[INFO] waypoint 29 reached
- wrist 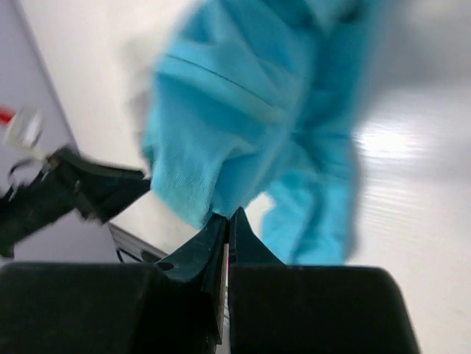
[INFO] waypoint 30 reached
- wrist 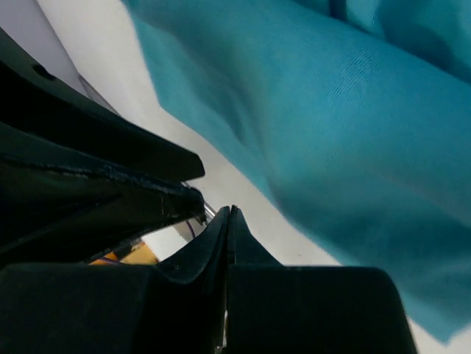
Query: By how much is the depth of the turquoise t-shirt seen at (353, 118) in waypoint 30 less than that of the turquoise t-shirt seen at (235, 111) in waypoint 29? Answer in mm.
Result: 73
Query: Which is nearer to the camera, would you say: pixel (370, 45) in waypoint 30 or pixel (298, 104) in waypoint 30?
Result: pixel (370, 45) in waypoint 30
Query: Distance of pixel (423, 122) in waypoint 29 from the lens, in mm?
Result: 181
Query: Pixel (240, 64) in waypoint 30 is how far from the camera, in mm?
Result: 108
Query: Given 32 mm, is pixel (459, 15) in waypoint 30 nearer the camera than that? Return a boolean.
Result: false
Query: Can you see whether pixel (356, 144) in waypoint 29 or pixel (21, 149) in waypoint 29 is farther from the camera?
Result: pixel (21, 149) in waypoint 29
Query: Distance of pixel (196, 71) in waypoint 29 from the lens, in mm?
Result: 149
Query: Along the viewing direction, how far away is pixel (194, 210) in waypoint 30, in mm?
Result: 128
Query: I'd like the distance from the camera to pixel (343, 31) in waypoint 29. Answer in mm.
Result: 187
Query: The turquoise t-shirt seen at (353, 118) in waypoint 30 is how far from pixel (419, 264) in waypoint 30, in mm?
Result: 71
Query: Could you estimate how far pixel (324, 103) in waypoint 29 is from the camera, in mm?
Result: 218
